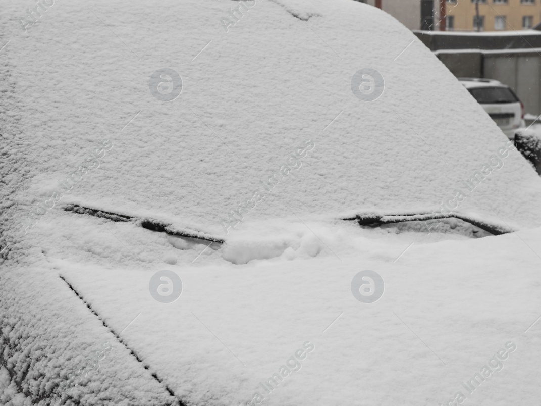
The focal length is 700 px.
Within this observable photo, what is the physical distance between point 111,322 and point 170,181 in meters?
0.60

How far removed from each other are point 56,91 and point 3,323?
72 centimetres

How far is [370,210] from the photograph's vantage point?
2.12 meters

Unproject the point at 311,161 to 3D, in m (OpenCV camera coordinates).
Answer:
(0.13, -0.13, 2.18)

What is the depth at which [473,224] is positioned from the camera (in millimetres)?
2226

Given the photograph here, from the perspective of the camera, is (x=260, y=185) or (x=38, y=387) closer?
(x=38, y=387)

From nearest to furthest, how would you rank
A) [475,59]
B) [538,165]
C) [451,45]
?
[538,165]
[475,59]
[451,45]

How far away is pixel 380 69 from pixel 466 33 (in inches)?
1150

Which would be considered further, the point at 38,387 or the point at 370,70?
the point at 370,70

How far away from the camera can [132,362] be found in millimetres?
1337

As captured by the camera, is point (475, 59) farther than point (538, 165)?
Yes

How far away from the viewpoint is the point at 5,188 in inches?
71.1

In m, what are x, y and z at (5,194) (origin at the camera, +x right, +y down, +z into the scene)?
(-0.68, -0.02, 1.80)

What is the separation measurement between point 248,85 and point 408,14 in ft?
126

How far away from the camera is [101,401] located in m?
1.28

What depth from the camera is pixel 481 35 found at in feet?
96.6

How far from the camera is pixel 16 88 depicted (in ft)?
6.50

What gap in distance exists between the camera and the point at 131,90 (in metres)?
2.11

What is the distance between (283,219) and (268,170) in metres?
0.17

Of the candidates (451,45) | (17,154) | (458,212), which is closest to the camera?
(17,154)

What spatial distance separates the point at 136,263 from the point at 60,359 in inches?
16.1

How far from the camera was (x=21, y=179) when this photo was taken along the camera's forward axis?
1.82 meters

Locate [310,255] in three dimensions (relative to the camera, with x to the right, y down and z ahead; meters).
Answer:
(0.11, 0.14, 1.88)
